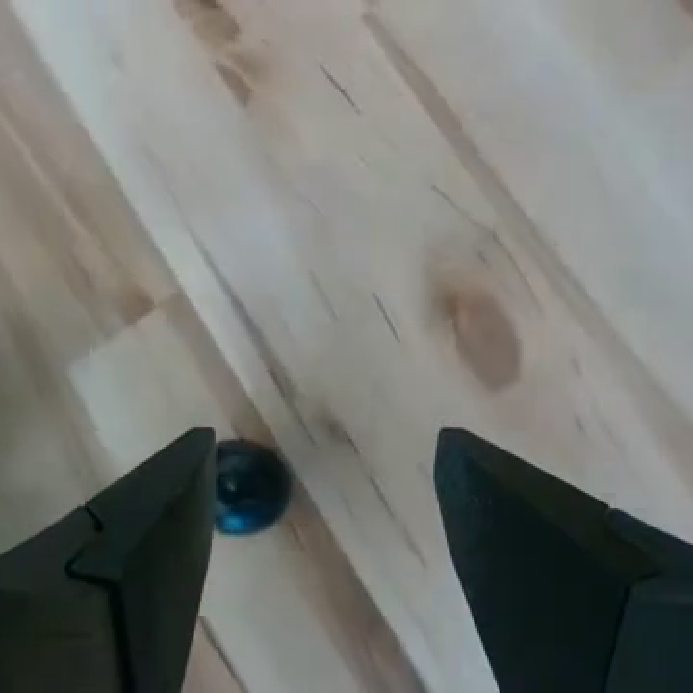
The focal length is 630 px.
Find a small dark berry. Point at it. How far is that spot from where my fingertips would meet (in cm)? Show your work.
Where the fingertips would meet: at (340, 461), depth ≈ 11.0 cm
Small dark berry: at (247, 489), depth ≈ 16.6 cm
Ahead = object depth − fingertip depth = 16.6 − 11.0 = 5.6 cm
Right of the fingertips ≈ -1.9 cm
Down from the fingertips ≈ 1.8 cm
Distance = √(ahead² + right² + down²) = √(5.6² + (-1.9)² + 1.8²) = 6.2 cm
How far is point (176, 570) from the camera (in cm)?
7.8
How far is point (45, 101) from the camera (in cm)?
19.5
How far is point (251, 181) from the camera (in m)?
0.18
